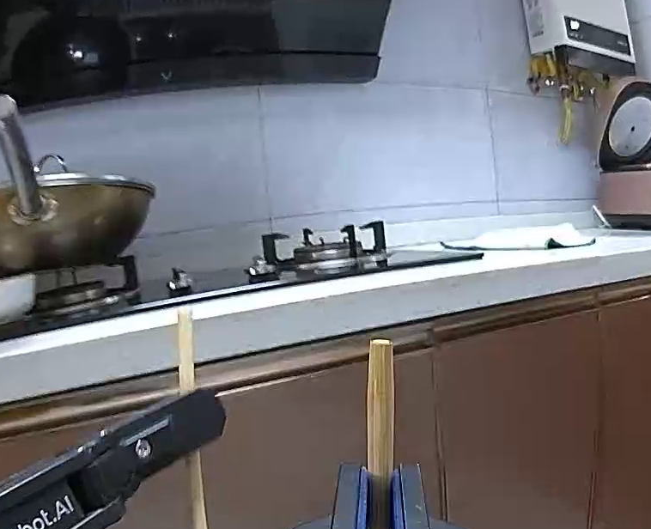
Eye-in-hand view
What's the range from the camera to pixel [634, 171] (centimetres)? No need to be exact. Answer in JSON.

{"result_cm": 120}

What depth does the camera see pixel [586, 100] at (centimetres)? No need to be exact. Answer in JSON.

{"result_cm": 139}

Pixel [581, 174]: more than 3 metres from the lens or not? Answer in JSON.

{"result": false}

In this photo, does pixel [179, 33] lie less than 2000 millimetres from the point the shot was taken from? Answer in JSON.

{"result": true}

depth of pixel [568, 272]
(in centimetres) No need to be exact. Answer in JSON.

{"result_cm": 66}

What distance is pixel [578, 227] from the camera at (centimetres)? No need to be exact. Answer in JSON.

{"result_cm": 138}

